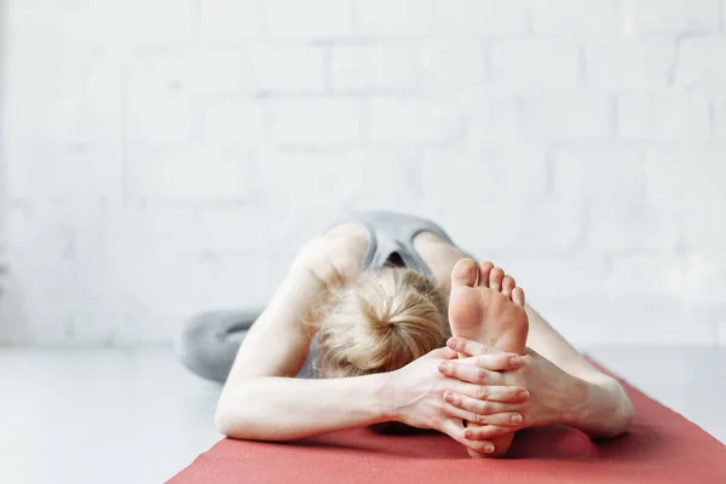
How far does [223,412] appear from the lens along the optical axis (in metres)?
1.57

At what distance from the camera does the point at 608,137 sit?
11.2 ft

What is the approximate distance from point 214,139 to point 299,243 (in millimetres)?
529

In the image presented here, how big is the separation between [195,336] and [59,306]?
1472 mm

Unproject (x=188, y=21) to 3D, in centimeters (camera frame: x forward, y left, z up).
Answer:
(346, 69, 87)

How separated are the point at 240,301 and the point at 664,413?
1952 millimetres

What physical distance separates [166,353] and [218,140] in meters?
0.85

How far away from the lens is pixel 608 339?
11.3 feet

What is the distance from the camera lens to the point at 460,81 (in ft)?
11.2

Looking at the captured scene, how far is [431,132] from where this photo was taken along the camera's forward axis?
3424 mm

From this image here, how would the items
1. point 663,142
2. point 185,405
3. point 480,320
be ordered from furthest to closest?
point 663,142
point 185,405
point 480,320

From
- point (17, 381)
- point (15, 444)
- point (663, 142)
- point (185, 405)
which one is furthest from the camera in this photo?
point (663, 142)

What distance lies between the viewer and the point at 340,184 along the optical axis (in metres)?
3.45

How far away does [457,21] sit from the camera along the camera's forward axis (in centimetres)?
341

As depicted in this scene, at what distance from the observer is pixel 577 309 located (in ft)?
11.3

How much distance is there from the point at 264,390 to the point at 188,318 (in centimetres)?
87

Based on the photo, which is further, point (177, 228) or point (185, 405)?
point (177, 228)

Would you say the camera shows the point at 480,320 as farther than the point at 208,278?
No

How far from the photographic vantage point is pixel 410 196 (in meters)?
3.43

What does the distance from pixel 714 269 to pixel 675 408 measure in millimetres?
1545

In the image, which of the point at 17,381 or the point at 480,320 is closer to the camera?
the point at 480,320

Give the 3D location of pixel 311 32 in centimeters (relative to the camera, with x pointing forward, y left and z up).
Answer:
(344, 20, 82)

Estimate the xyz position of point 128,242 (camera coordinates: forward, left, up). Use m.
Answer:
(3.50, 0.93, 0.00)
